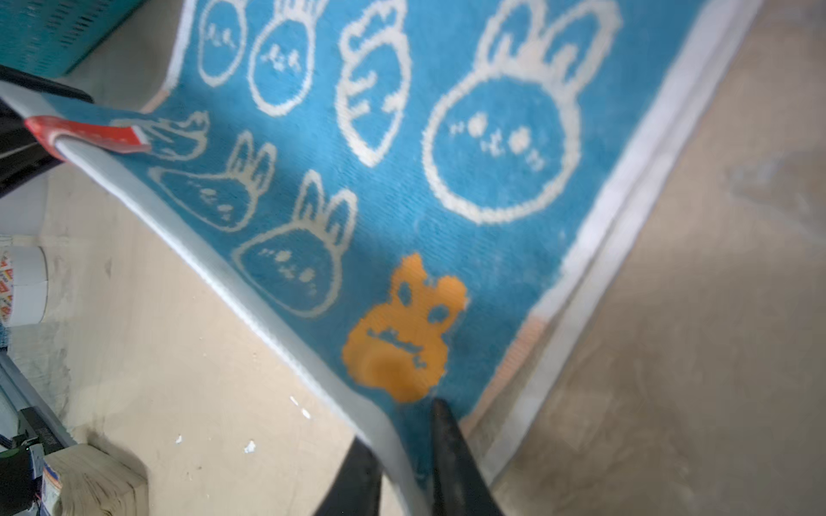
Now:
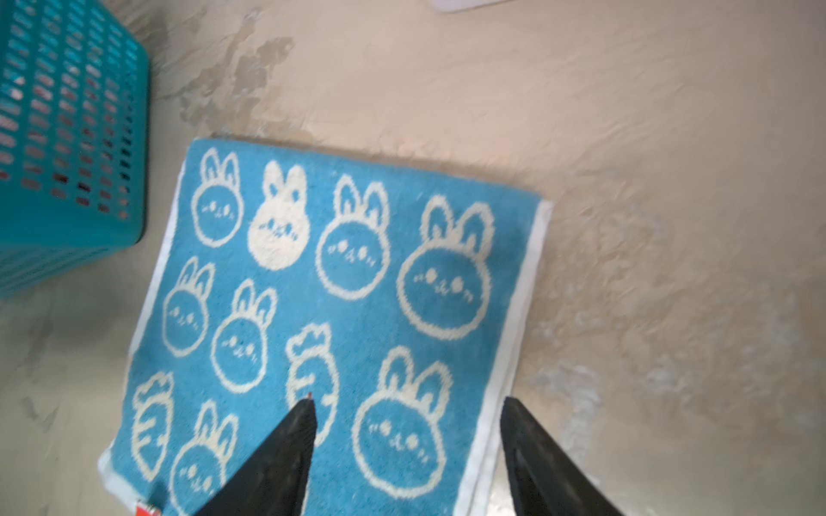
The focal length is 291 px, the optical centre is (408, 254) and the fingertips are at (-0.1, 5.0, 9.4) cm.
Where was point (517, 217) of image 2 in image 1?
out of view
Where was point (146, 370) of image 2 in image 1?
[184, 110]
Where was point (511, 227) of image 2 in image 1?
out of view
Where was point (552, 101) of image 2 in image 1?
out of view
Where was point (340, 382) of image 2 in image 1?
[413, 72]
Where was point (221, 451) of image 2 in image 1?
[255, 185]
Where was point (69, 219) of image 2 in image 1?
out of view
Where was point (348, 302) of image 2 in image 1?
out of view
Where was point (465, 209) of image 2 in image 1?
out of view
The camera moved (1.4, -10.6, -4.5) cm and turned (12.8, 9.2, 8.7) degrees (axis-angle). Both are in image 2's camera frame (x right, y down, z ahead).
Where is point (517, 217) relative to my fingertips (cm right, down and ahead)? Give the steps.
Match in image 1: out of view, so can't triangulate
Depth by eye ≈ 13.8 cm
Right of the camera ≈ 5.2 cm
Down from the camera ≈ -1.6 cm
From the fingertips = (right, down, depth) - fingertips = (5.2, -1.6, 13.8) - (-0.1, 5.0, 9.4) = (5.3, -6.6, 4.4) cm
Between the fingers? no
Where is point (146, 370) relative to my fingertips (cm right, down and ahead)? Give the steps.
Match in image 1: (184, 110)
Lens distortion: small, but non-square pixels can throw off triangulation
Depth by eye ≈ 22.2 cm
Right of the camera ≈ -20.1 cm
Down from the camera ≈ 8.4 cm
From the fingertips = (right, down, depth) - fingertips = (-20.1, 8.4, 22.2) - (-0.1, 5.0, 9.4) = (-20.0, 3.4, 12.8) cm
Between the fingers? no
